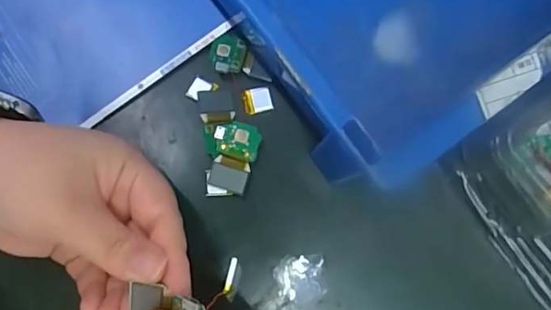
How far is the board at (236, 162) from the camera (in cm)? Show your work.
Opposite edges: (233, 120), (233, 195)
Physical size ≈ 4.3 cm
Size in the image = 195 − 120 = 75 px
Focal length ≈ 510 px
Depth = focal length × physical size / size in the image = 510 × 4.3 / 75 = 29.2 cm
